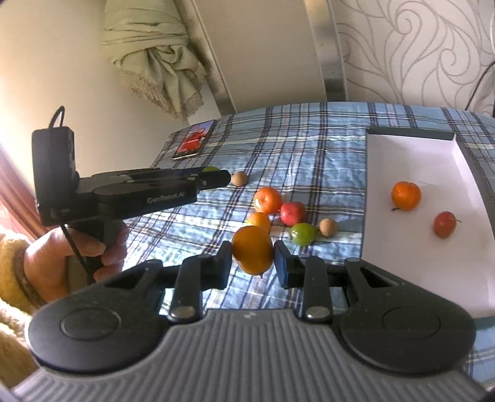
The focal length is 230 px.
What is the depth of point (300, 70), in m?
0.524
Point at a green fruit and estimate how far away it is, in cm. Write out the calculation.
Location: (303, 233)
Edges: (290, 234), (317, 234)
Size in the image = 317 − 290 = 27 px
True size ≈ 3.1 cm
Depth = focal length × true size / size in the image = 230 × 3.1 / 27 = 26.4 cm
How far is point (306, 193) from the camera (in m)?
0.325
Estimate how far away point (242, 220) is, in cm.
32.5
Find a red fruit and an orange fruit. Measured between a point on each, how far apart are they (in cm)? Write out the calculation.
Red fruit: at (293, 212), depth ≈ 27.3 cm
Orange fruit: at (251, 242), depth ≈ 12.6 cm
Difference in the image plane ≈ 5.0 cm
Depth difference = 27.3 − 12.6 = 14.7 cm
Distance = √(difference in the image plane² + depth difference²) = √(5.0² + 14.7²) = 15.5 cm
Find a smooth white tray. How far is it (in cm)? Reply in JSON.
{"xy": [433, 270], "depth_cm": 17.6}
